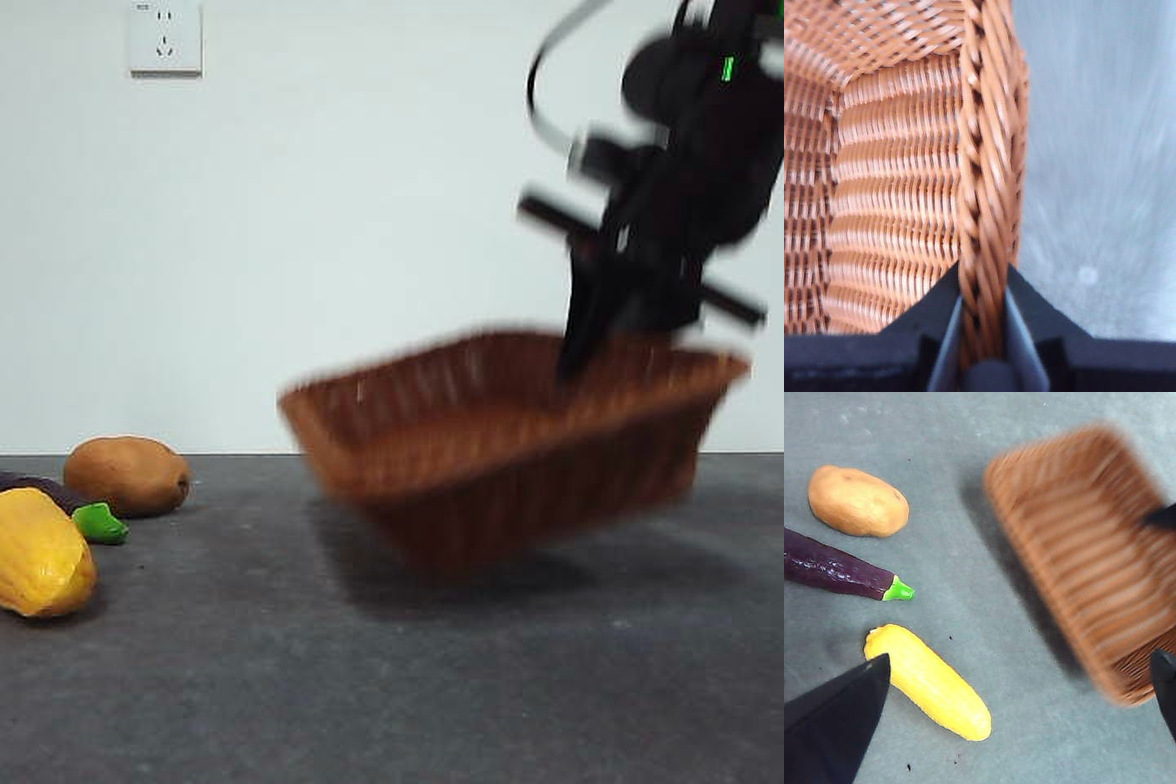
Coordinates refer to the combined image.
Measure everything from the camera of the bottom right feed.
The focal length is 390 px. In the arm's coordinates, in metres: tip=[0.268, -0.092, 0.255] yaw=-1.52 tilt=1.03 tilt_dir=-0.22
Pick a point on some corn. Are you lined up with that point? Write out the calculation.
Corn: at (925, 679)
Going straight down, the gripper lands at: (899, 778)
Offset right in the picture ≈ 0.001 m
Offset up in the picture ≈ 0.067 m
Picture right, in the arm's axes = (cos(yaw), sin(yaw)) = (cos(-1.52), sin(-1.52)) = (0.051, -0.999)
Picture up, in the arm's axes = (-sin(yaw), cos(yaw)) = (0.999, 0.051)
Move = offset right × picture right + offset up × picture up = 0.001 × (0.051, -0.999) + 0.067 × (0.999, 0.051) = (0.067, 0.002) m
Target = tip + move = (0.268, -0.092) + (0.067, 0.002) = (0.335, -0.090) m
Length of the move = √(0.067² + 0.002²) = 0.067 m
Lined up (within 0.02 m)? 0.067 ≥ 0.02, so no
